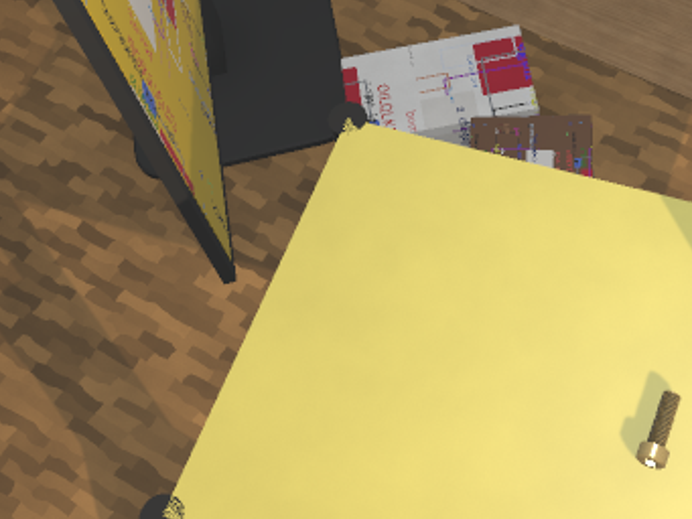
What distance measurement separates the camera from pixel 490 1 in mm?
2000

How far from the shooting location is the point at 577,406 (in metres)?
0.513

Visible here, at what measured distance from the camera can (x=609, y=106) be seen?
3.042 ft

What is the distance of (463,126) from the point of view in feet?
2.862

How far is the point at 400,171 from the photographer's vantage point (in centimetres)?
58.2

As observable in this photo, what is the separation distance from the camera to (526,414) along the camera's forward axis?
516 millimetres

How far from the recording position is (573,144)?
0.782 m

